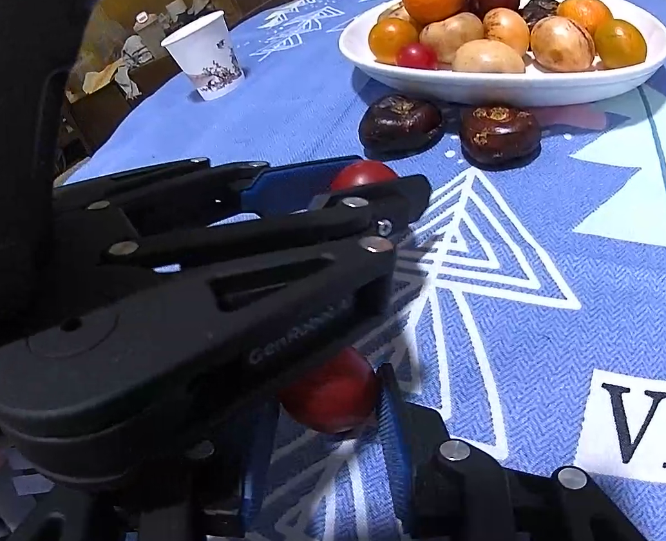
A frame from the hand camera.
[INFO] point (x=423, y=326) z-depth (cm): 14
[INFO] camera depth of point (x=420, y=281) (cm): 16
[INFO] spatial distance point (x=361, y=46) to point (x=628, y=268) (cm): 24
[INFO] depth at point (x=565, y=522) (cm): 5
